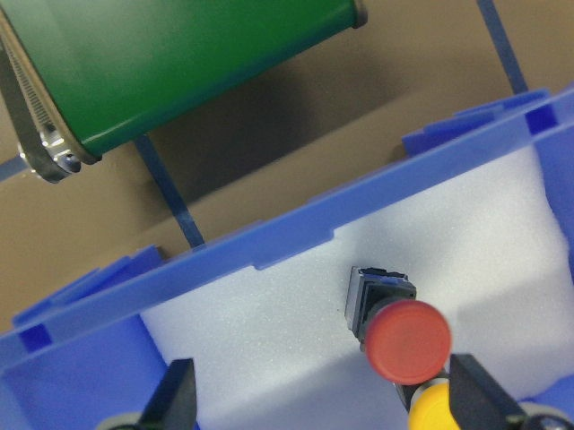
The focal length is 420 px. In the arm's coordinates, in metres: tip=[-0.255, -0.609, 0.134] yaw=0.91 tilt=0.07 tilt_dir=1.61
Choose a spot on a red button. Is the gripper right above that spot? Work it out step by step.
Red button: at (407, 339)
Where the gripper would land: (300, 295)
Gap right in the image ~ 0.041 m
Gap up in the image ~ 0.001 m
Image right, in the arm's axes = (cos(yaw), sin(yaw)) = (cos(0.91), sin(0.91)) = (0.614, 0.790)
Image up, in the arm's axes = (-sin(yaw), cos(yaw)) = (-0.790, 0.614)
Move = gap right * image right + gap up * image up = 0.041 * (0.614, 0.790) + 0.001 * (-0.790, 0.614) = (0.024, 0.033) m
Target = tip + move = (-0.255, -0.609) + (0.024, 0.033) = (-0.231, -0.576) m
Distance to move = sqrt(0.024**2 + 0.033**2) = 0.041 m
Lined up (within 0.02 m)? 0.041 >= 0.02, so no
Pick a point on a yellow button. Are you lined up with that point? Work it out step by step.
Yellow button: at (429, 414)
Where the gripper would land: (300, 295)
Gap right in the image ~ 0.053 m
Gap up in the image ~ -0.037 m
Image right, in the arm's axes = (cos(yaw), sin(yaw)) = (cos(0.91), sin(0.91)) = (0.614, 0.790)
Image up, in the arm's axes = (-sin(yaw), cos(yaw)) = (-0.790, 0.614)
Move = gap right * image right + gap up * image up = 0.053 * (0.614, 0.790) + (-0.037) * (-0.790, 0.614) = (0.062, 0.019) m
Target = tip + move = (-0.255, -0.609) + (0.062, 0.019) = (-0.193, -0.590) m
Distance to move = sqrt(0.062**2 + 0.019**2) = 0.065 m
Lined up (within 0.02 m)? 0.065 >= 0.02, so no
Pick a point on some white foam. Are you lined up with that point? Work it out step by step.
White foam: at (477, 239)
Where the gripper would land: (300, 295)
Gap right in the image ~ 0.113 m
Gap up in the image ~ 0.032 m
Image right, in the arm's axes = (cos(yaw), sin(yaw)) = (cos(0.91), sin(0.91)) = (0.614, 0.790)
Image up, in the arm's axes = (-sin(yaw), cos(yaw)) = (-0.790, 0.614)
Move = gap right * image right + gap up * image up = 0.113 * (0.614, 0.790) + 0.032 * (-0.790, 0.614) = (0.044, 0.109) m
Target = tip + move = (-0.255, -0.609) + (0.044, 0.109) = (-0.211, -0.500) m
Distance to move = sqrt(0.044**2 + 0.109**2) = 0.118 m
Lined up (within 0.02 m)? 0.118 >= 0.02, so no
